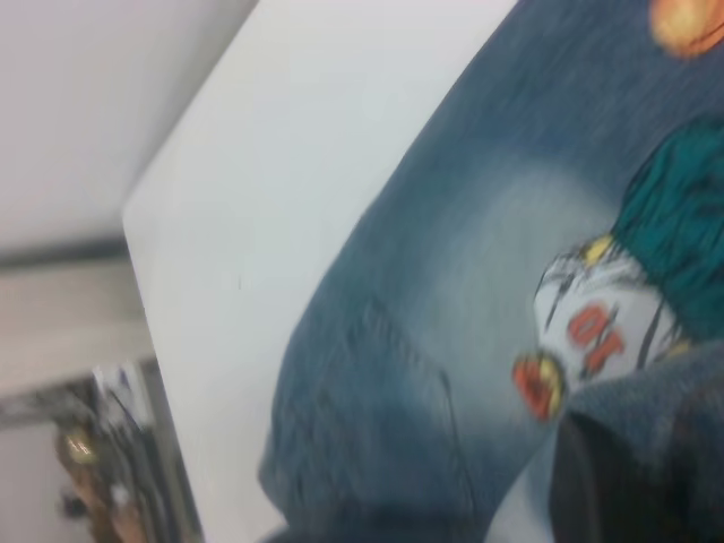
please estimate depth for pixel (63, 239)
90.4 cm.
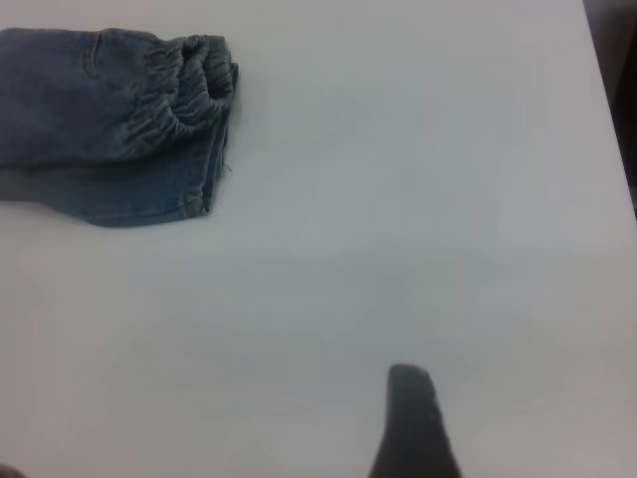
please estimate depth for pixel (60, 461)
41.4 cm.
